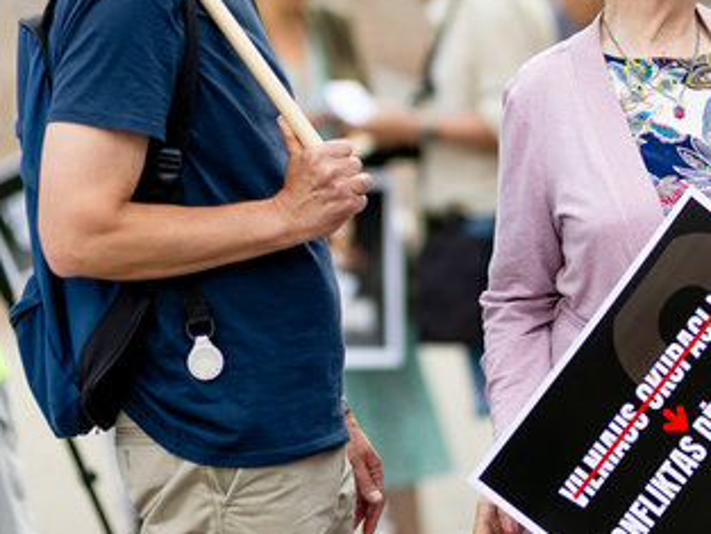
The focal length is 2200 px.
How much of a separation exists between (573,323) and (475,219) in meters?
2.93

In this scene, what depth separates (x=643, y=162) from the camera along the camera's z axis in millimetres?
3663

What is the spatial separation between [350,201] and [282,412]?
358 millimetres

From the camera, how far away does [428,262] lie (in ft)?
21.8

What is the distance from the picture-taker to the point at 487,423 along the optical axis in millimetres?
10891

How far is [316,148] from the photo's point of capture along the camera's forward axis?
139 inches

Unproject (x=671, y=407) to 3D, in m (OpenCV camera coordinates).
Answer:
(0.51, 0.23, 3.56)

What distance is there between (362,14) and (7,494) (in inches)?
869

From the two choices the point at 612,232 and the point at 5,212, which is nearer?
the point at 612,232

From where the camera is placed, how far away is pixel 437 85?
6807 millimetres

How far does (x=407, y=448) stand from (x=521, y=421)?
356cm

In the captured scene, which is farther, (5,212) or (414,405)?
(414,405)

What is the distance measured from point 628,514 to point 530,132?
0.67 meters

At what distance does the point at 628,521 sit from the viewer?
3.57 metres

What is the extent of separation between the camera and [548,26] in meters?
6.79

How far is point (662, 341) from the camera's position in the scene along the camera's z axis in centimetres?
355

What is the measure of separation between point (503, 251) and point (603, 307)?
33 centimetres

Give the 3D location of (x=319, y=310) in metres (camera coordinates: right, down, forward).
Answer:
(-0.06, 0.07, 3.63)

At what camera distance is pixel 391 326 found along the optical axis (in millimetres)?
7063

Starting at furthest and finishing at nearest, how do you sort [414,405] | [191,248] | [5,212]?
1. [414,405]
2. [5,212]
3. [191,248]

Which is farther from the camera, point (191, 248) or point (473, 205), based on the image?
point (473, 205)

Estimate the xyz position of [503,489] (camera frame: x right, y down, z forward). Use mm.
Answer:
(240, 361, 3582)

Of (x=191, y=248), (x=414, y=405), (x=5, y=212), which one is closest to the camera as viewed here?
(x=191, y=248)
